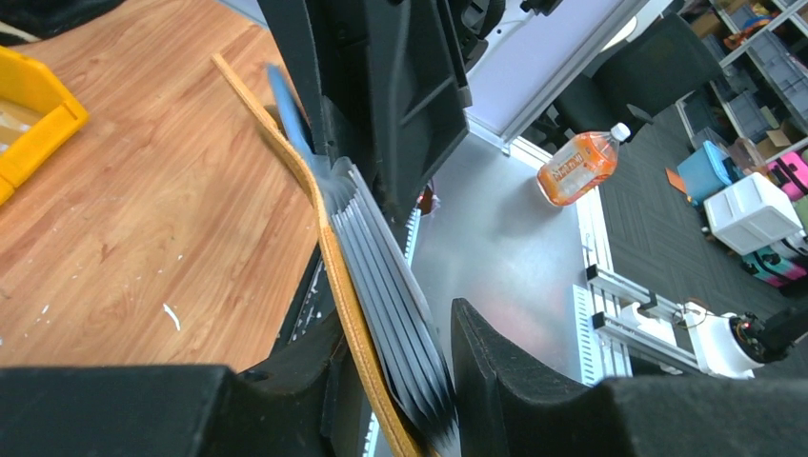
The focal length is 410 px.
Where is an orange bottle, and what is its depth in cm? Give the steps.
Position in the image: (581, 164)
Edge pixels: (570, 140), (600, 181)
Span in pixels = √((600 − 570)² + (181 − 140)²) = 51 px
Real span ≈ 10.2 cm
Distance = focal length × real span / span in pixels = 410 × 10.2 / 51 = 82.0 cm
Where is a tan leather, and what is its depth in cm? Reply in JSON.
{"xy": [372, 366], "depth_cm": 10.0}
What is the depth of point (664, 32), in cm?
219.6
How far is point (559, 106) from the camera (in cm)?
214.5
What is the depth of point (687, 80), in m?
2.034
